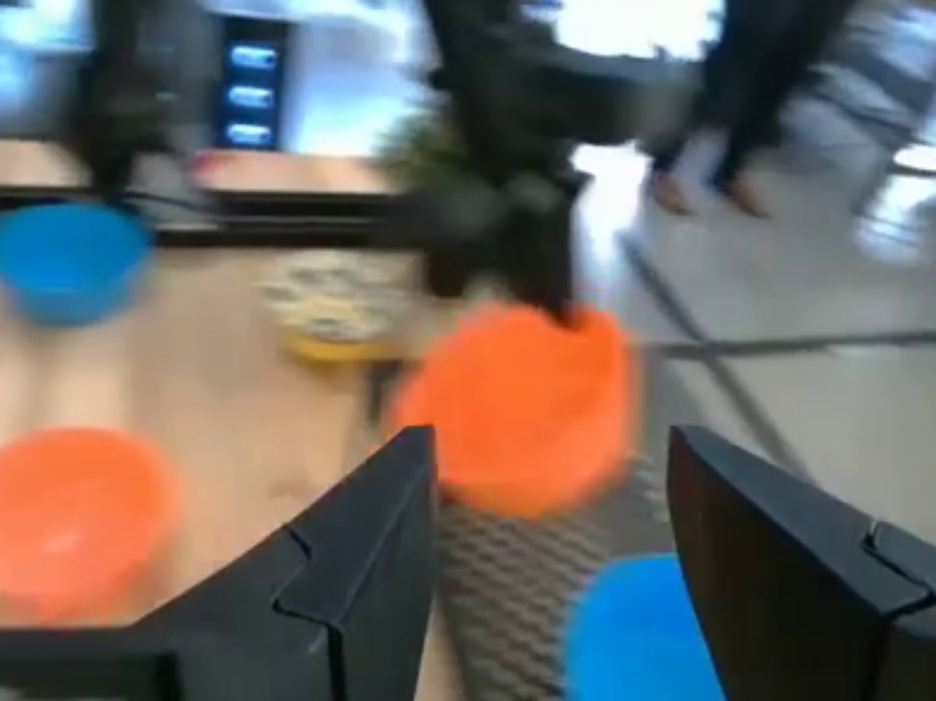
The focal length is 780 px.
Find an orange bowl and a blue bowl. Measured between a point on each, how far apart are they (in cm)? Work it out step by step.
Orange bowl: pixel (61, 506), depth ≈ 49.3 cm
Blue bowl: pixel (65, 252), depth ≈ 66.2 cm
Offset across the image ≈ 20.1 cm
Depth offset = 66.2 − 49.3 = 16.9 cm
Distance = √(offset across the image² + depth offset²) = √(20.1² + 16.9²) = 26.3 cm
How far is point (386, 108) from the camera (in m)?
3.11
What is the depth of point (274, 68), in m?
2.26
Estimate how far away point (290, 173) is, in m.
0.86
